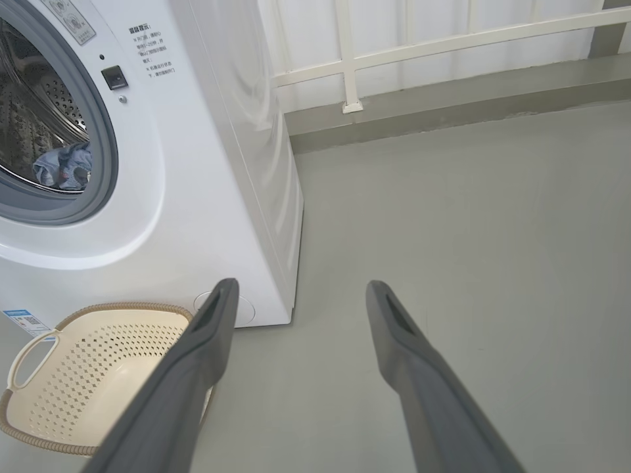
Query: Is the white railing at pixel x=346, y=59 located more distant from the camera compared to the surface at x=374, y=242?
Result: yes
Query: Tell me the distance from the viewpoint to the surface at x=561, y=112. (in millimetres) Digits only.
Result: 1012
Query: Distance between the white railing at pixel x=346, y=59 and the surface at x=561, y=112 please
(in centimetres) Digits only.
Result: 68.6
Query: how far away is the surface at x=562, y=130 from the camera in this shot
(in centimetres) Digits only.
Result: 92.6
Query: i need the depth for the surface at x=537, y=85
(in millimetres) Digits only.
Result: 1019
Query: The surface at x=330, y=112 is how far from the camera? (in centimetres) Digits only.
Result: 117.0
